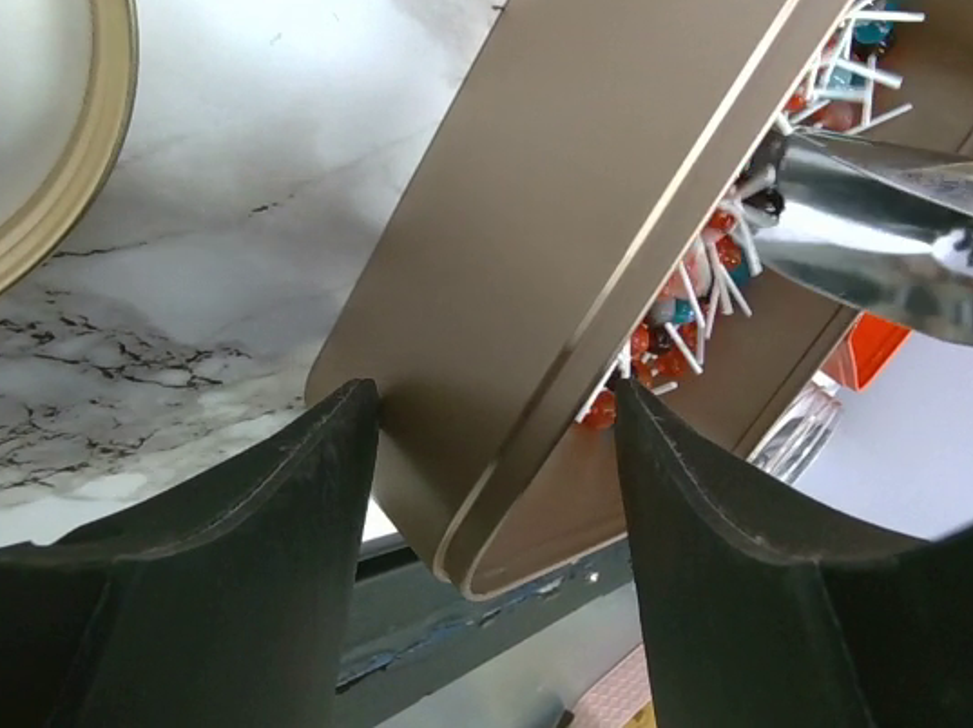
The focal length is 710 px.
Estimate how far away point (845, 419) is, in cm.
84.0
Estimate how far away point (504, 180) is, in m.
0.14
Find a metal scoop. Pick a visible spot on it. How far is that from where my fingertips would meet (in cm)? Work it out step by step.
Where the fingertips would meet: at (498, 391), depth ~ 14.9 cm
Metal scoop: at (961, 249), depth ~ 17.0 cm
Ahead = object depth - fingertip depth = 17.0 - 14.9 = 2.1 cm
Right of the fingertips ~ 11.1 cm
Down from the fingertips ~ -3.2 cm
Straight-line distance = sqrt(ahead**2 + right**2 + down**2) = sqrt(2.1**2 + 11.1**2 + (-3.2)**2) = 11.7 cm
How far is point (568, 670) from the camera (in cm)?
65.0
